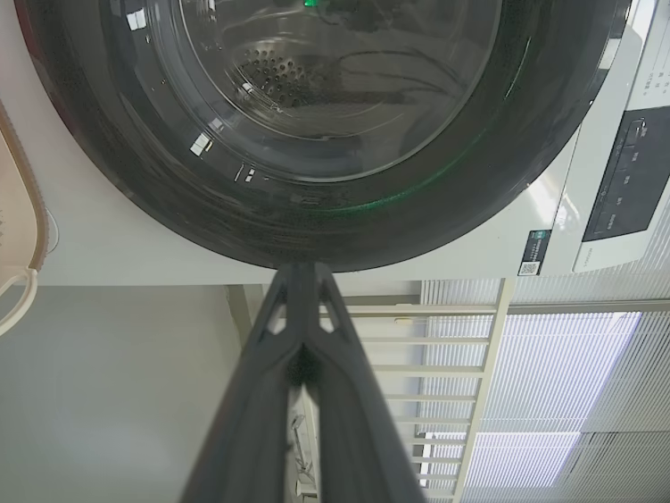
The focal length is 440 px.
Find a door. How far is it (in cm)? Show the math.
Position in the image: (87, 116)
Edges: (50, 82), (600, 82)
Span in pixels = 600 - 50 = 550 px
Real span ≈ 47.5 cm
Distance = focal length × real span / span in pixels = 440 × 47.5 / 550 = 38.0 cm
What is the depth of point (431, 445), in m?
2.225
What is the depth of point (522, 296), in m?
1.643
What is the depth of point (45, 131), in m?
0.463
